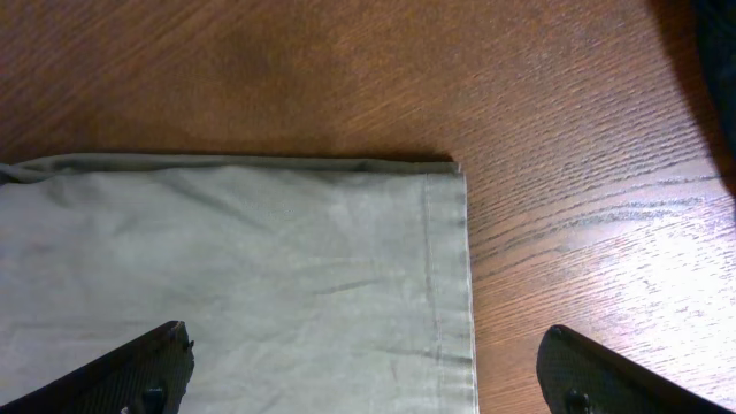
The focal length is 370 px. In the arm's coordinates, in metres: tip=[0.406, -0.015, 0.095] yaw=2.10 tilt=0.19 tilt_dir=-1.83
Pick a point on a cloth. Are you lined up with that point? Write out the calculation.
Cloth: at (294, 253)
Spot straight below the gripper: (393, 214)
Gap right in the image ≈ -0.055 m
Gap up in the image ≈ -0.026 m
Image right, in the arm's axes = (cos(yaw), sin(yaw)) = (cos(2.10), sin(2.10)) = (-0.505, 0.863)
Image up, in the arm's axes = (-sin(yaw), cos(yaw)) = (-0.863, -0.505)
Move = gap right · image right + gap up · image up = -0.055 · (-0.505, 0.863) + (-0.026) · (-0.863, -0.505) = (0.050, -0.034) m
New position = tip + move = (0.406, -0.015) + (0.050, -0.034) = (0.456, -0.049) m
Length of the move = √(0.050² + (-0.034)²) = 0.060 m
Lined up (within 0.02 m)? 0.060 ≥ 0.02, so no
